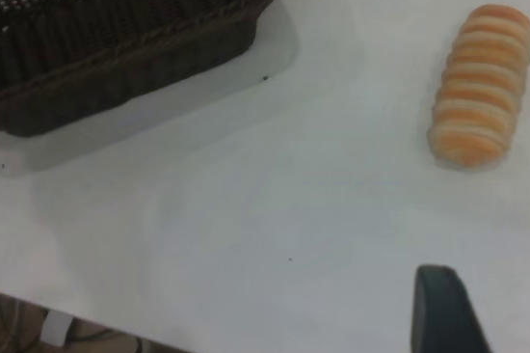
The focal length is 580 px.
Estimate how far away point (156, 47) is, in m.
0.438
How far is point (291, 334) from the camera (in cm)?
42.8
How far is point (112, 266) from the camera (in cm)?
46.6
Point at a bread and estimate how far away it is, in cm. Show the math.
Location: (481, 84)
Opposite edges: (441, 76), (523, 95)
Span in the image = sqrt((523 - 441)^2 + (95 - 76)^2) = 84 px
Real span ≈ 6.5 cm
Distance = focal length * real span / span in the image = 580 * 6.5 / 84 = 44.9 cm
